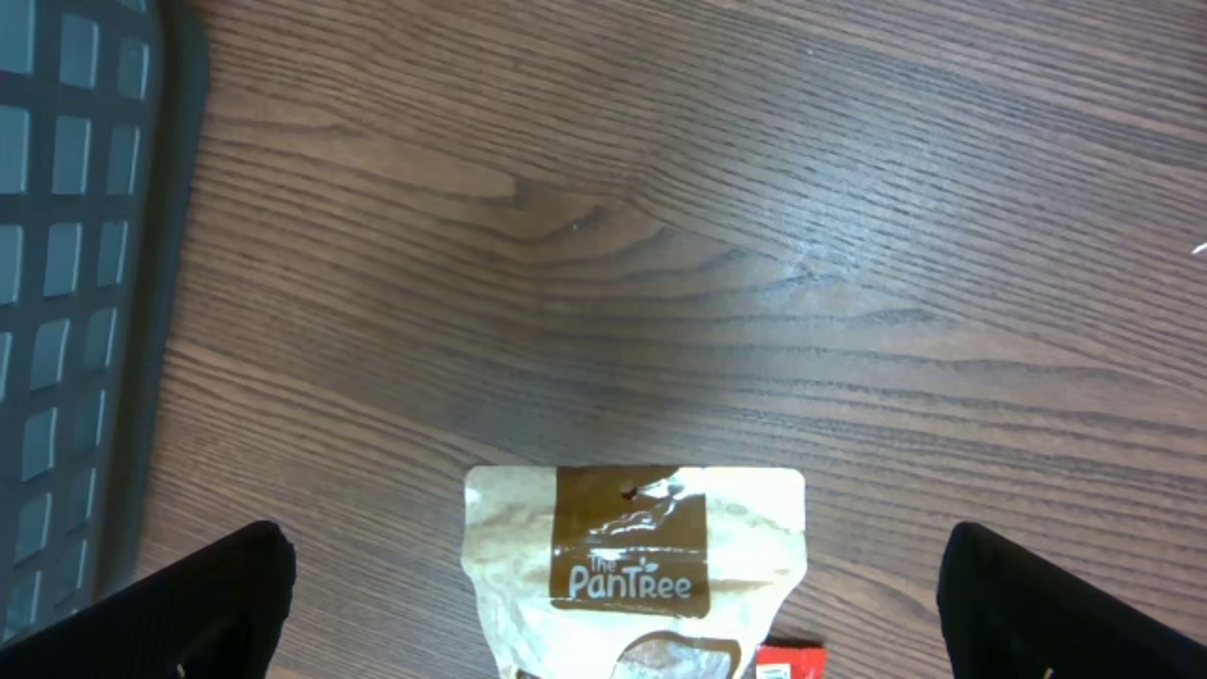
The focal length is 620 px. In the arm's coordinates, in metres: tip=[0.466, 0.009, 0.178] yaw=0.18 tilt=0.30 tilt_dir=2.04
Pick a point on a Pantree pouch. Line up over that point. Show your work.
Pantree pouch: at (634, 563)
Where the gripper would land: (641, 349)
Error right in the picture ≈ -0.001 m
Error up in the picture ≈ -0.093 m
Picture right, in the arm's axes = (cos(yaw), sin(yaw)) = (cos(0.18), sin(0.18)) = (0.984, 0.179)
Picture up, in the arm's axes = (-sin(yaw), cos(yaw)) = (-0.179, 0.984)
Move = error right × picture right + error up × picture up = -0.001 × (0.984, 0.179) + (-0.093) × (-0.179, 0.984) = (0.016, -0.092) m
Target = tip + move = (0.466, 0.009) + (0.016, -0.092) = (0.482, -0.083) m
Length of the move = √(0.016² + (-0.092)²) = 0.093 m
Lined up to begin with (within 0.02 m)? 0.093 ≥ 0.02, so no
